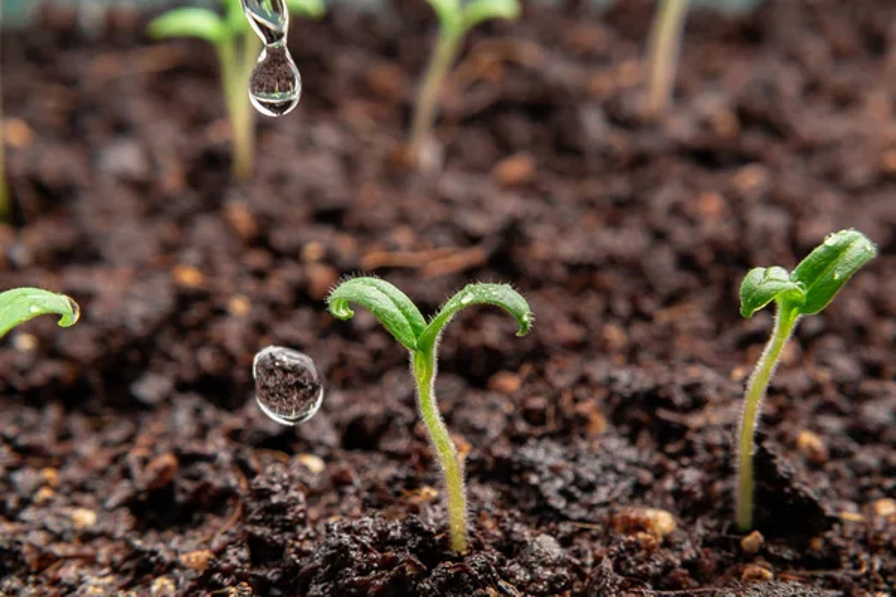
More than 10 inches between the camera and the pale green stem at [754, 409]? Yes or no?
no

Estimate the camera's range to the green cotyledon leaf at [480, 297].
I'd estimate 6.2 inches.

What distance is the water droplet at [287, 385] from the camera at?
The depth is 7.0 inches.

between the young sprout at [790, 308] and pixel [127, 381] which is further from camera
Pixel [127, 381] is farther.

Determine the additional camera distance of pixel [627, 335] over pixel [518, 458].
Close to 1.4 inches.

